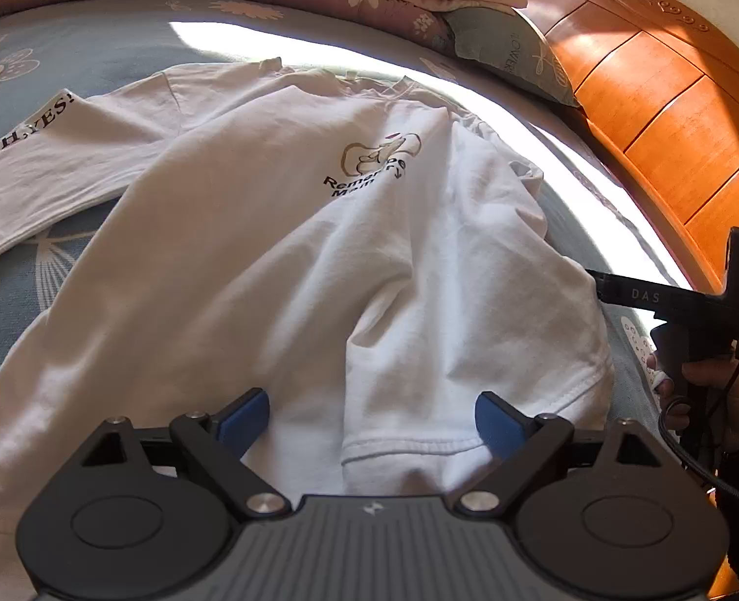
1. From where this photo was taken, how far away is the spot at (127, 224) (mm)?
121
2. Which object, the spot at (95, 396) or the spot at (506, 483), has more distance to the camera?
spot at (95, 396)
3. What is the distance between the camera and the spot at (555, 41) (mm)?
866
